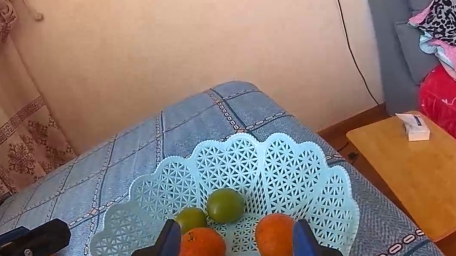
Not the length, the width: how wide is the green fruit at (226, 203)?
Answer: Around 1.4 inches
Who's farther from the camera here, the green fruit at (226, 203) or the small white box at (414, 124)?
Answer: The small white box
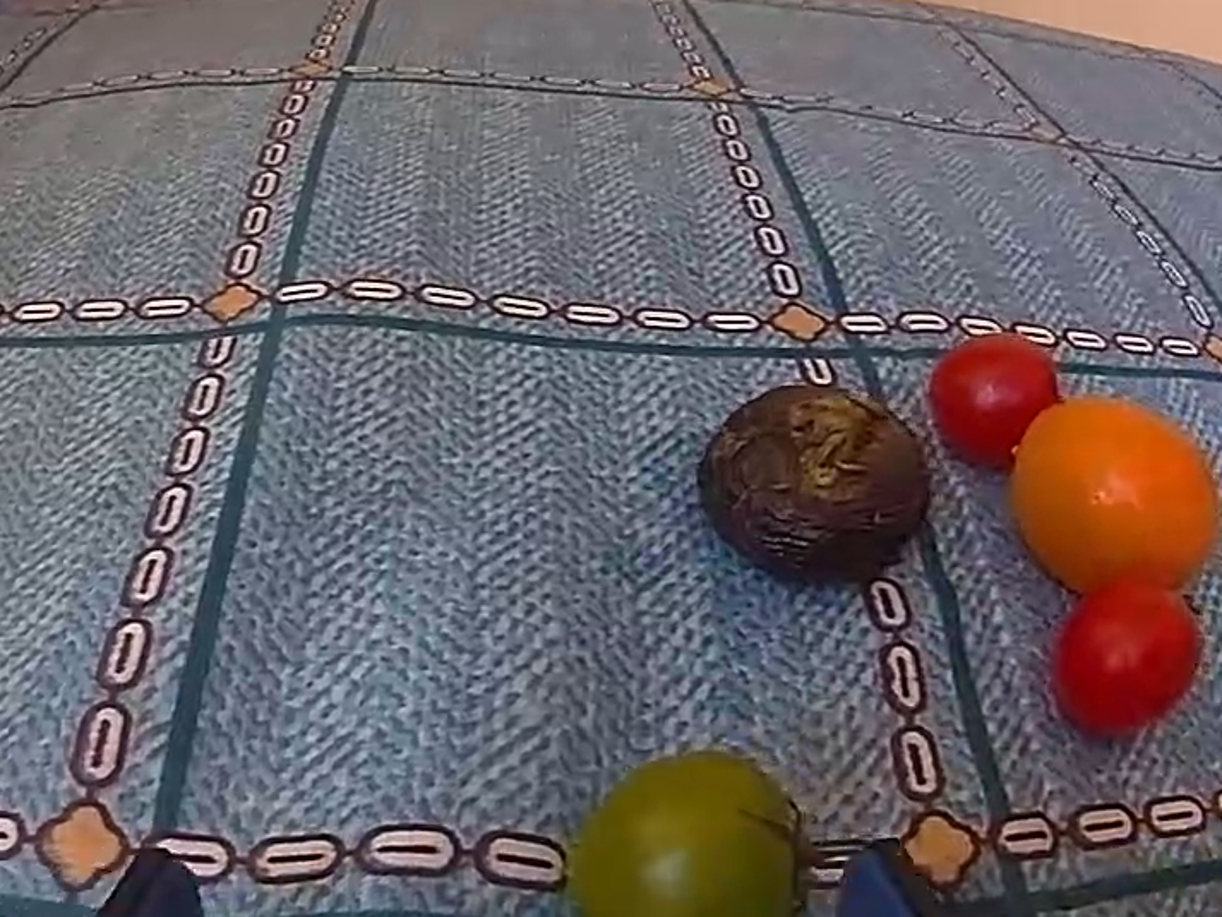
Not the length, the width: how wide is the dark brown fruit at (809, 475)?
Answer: Around 1.4 inches
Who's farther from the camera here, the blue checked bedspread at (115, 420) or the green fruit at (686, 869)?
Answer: The blue checked bedspread
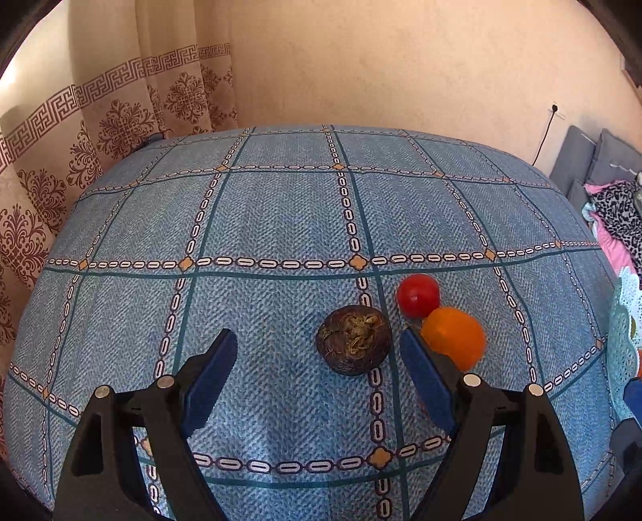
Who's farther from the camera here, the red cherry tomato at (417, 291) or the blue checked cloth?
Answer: The blue checked cloth
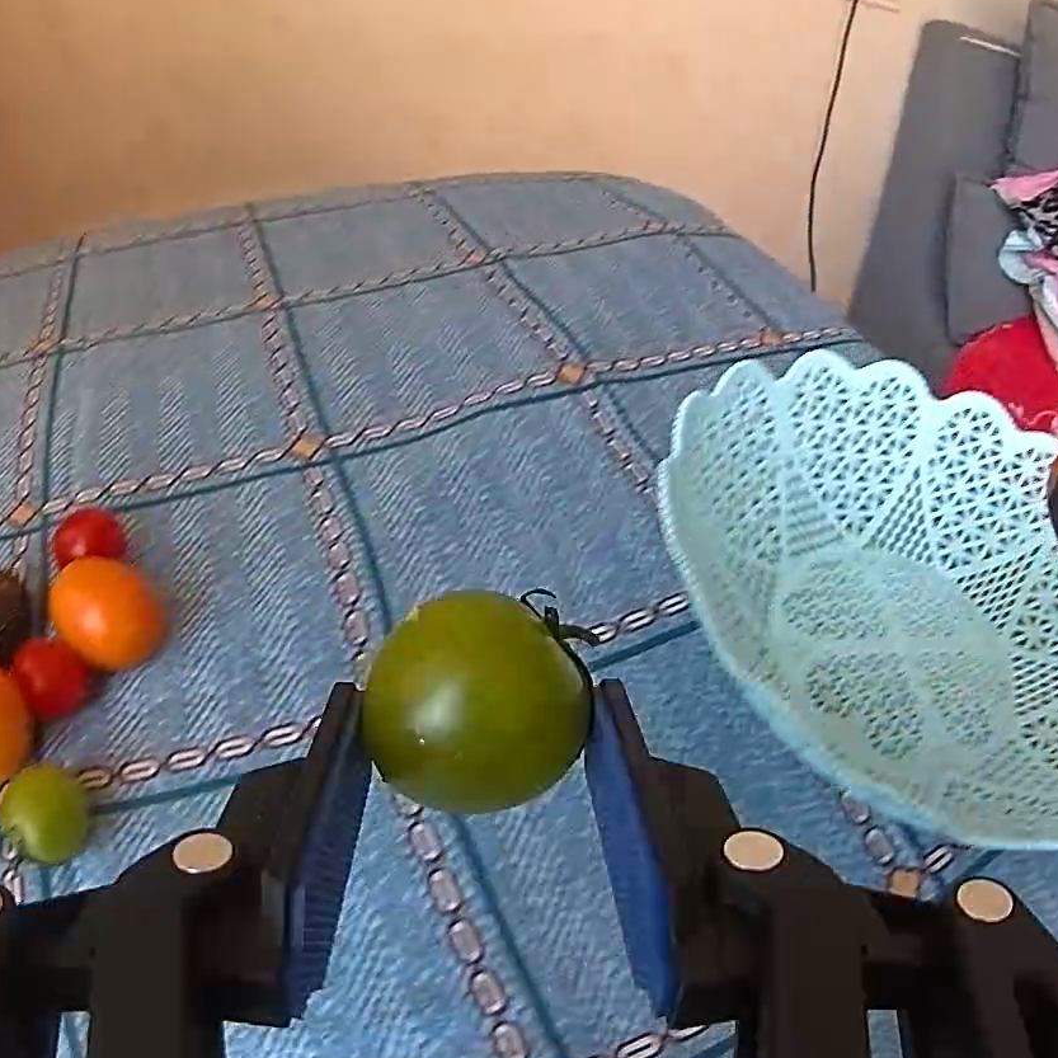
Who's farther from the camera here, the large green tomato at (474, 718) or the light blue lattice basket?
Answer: The light blue lattice basket
